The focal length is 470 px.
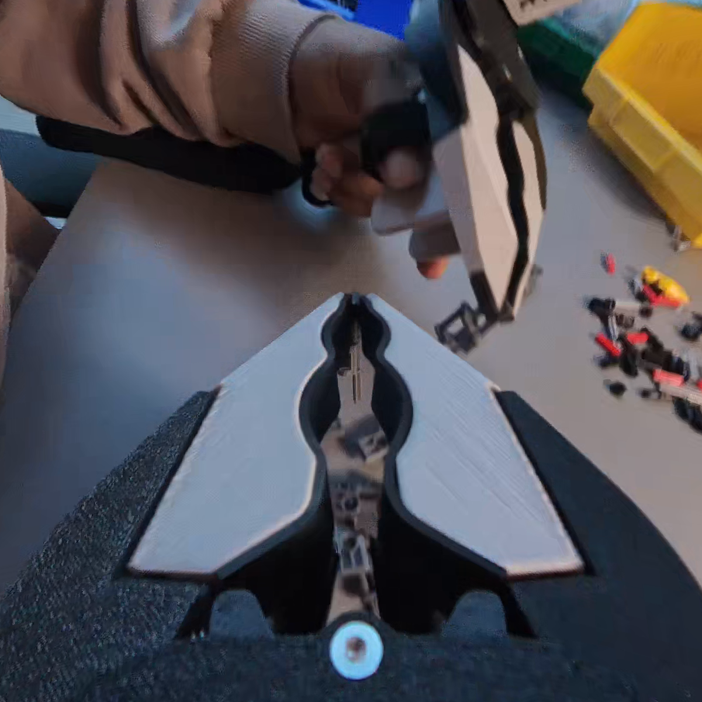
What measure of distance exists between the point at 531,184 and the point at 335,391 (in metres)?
0.143

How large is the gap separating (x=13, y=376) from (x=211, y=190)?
15.8cm

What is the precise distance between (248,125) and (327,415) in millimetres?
217

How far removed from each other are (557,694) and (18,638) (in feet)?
0.201

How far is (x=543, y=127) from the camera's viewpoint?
439mm

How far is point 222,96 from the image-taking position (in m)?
0.256

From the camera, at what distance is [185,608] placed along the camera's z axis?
6.0 centimetres

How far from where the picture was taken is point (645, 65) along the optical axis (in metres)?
0.426

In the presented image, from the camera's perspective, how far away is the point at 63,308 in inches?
8.96

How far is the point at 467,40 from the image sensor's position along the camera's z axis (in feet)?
0.608

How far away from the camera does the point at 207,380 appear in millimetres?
217

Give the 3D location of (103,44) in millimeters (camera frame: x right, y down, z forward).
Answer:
(-131, -163, 252)

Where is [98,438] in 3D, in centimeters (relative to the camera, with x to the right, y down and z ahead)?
(-10.2, 3.5, 19.3)

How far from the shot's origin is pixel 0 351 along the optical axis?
19.5 centimetres

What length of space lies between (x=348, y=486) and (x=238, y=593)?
13.7 cm

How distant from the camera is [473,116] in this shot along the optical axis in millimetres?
163

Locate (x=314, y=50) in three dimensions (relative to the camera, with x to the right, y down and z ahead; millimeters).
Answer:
(-17, -143, 222)
